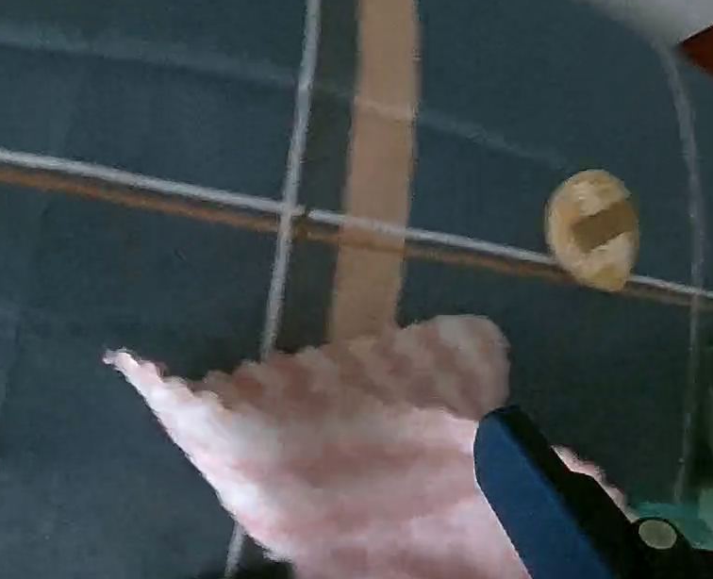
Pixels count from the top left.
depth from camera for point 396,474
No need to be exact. 0.15 m
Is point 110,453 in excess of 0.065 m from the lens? yes
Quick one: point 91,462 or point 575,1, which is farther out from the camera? point 575,1
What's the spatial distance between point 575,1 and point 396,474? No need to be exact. 0.26 m
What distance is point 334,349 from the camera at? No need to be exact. 0.19 m
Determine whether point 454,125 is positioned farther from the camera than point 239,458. yes
